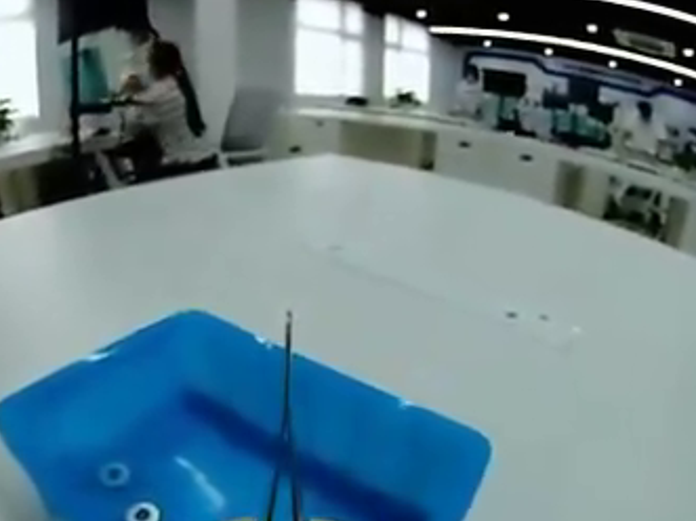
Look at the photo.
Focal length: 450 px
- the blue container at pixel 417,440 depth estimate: 0.16 metres.
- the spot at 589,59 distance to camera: 4.53 metres.
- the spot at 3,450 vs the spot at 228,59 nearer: The spot at 3,450.
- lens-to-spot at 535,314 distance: 0.37 metres.
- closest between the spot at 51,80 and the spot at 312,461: The spot at 312,461.
